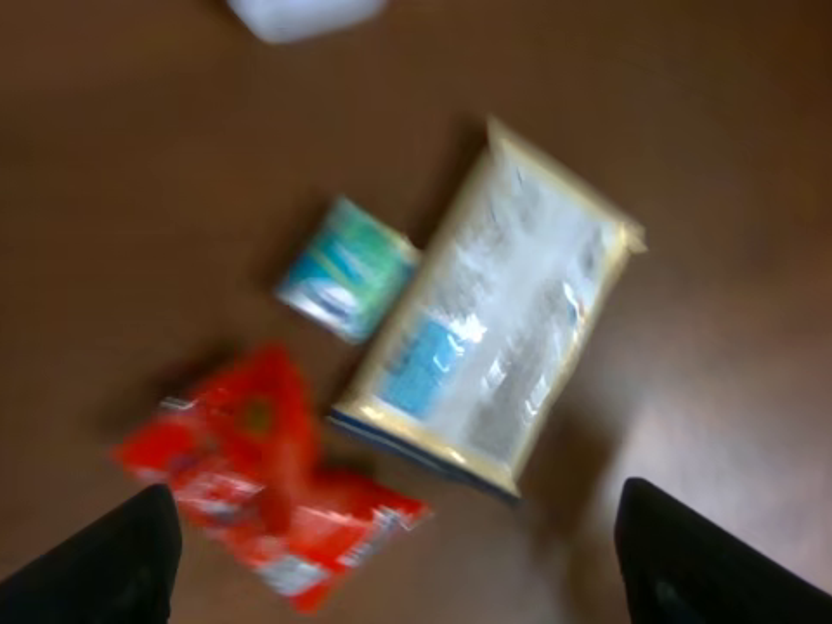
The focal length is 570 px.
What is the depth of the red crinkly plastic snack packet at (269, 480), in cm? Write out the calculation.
Physical size ≈ 14.2 cm
Endpoints: (190, 392), (349, 569)
Size in the image = √((349 - 190)² + (569 - 392)²) = 238 px
Depth = focal length × physical size / size in the image = 570 × 14.2 / 238 = 34.0 cm
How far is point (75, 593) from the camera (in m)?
0.066
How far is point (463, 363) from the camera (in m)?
0.370
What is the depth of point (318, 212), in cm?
37.4
